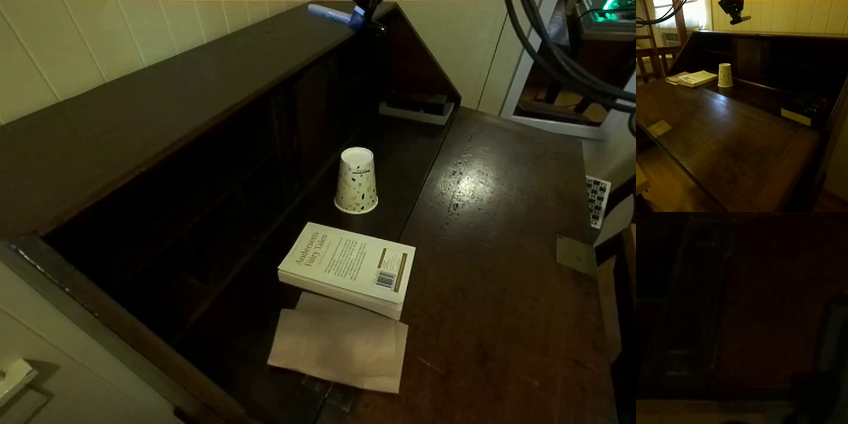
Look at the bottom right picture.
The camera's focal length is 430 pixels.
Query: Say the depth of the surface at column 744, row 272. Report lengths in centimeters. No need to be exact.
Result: approximately 38 cm
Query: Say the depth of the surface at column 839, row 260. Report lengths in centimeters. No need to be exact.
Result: approximately 38 cm
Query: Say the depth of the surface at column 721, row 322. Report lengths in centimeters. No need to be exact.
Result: approximately 33 cm
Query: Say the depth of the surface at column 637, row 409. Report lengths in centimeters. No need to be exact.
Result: approximately 27 cm
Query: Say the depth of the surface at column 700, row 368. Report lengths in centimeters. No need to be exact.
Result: approximately 30 cm
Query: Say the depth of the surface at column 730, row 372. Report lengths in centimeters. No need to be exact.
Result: approximately 30 cm
